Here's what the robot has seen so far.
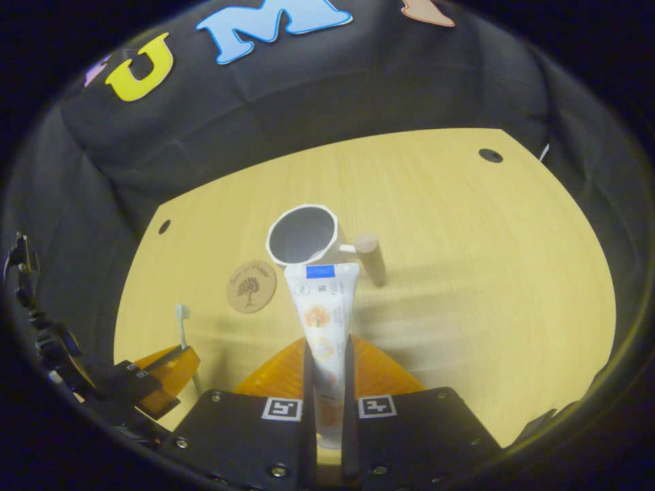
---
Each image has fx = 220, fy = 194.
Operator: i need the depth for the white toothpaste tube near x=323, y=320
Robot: roughly 116 millimeters
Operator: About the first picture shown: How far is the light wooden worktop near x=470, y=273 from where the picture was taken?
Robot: roughly 225 millimeters
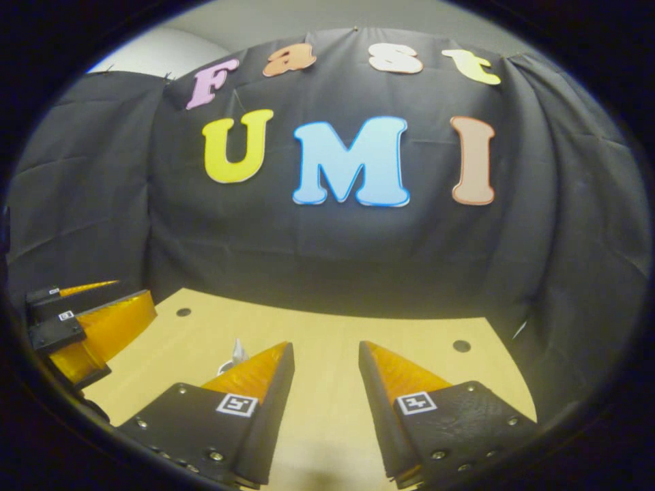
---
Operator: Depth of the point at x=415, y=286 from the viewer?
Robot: roughly 646 millimeters
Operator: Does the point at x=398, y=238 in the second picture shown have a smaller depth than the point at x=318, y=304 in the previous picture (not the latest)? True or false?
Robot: false
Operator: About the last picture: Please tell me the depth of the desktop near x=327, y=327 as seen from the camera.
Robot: roughly 587 millimeters
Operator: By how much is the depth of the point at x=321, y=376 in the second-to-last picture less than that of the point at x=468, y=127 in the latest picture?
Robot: 372 millimeters
